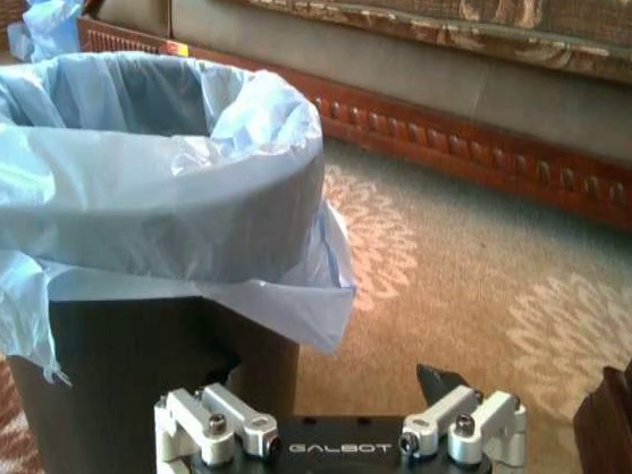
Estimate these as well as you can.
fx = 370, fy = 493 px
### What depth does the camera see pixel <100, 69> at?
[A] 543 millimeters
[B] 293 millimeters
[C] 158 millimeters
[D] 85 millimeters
B

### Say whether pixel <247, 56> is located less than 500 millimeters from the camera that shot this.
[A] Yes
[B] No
B

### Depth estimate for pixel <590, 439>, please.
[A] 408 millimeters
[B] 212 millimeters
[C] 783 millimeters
A

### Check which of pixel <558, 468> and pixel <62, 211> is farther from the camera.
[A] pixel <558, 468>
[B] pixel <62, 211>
A

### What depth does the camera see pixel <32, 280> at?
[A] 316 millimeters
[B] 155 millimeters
B

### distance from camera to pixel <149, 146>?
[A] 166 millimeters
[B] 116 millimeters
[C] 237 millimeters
A

